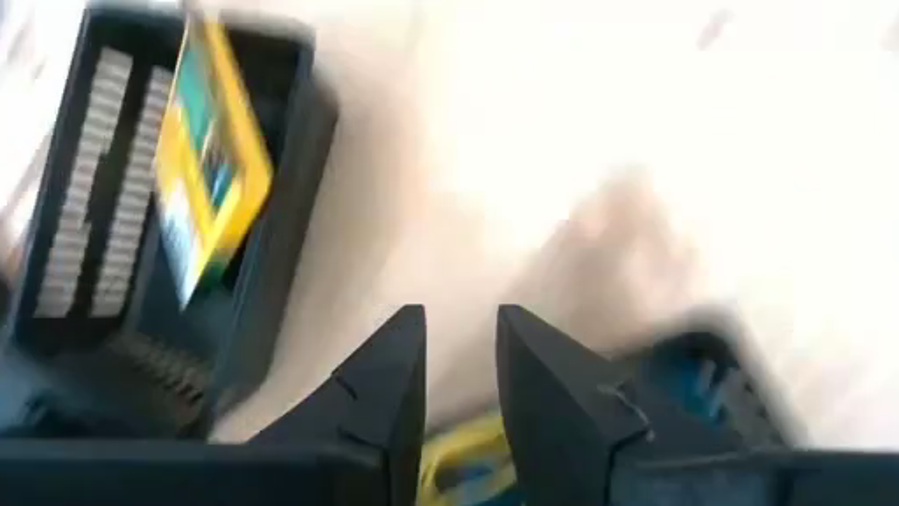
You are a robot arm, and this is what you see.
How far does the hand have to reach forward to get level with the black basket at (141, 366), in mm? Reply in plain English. Estimated 117 millimetres.
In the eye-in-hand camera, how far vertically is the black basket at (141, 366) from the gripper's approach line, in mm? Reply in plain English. Just 85 millimetres down.
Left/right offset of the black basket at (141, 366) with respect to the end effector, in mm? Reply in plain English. Around 126 millimetres left.
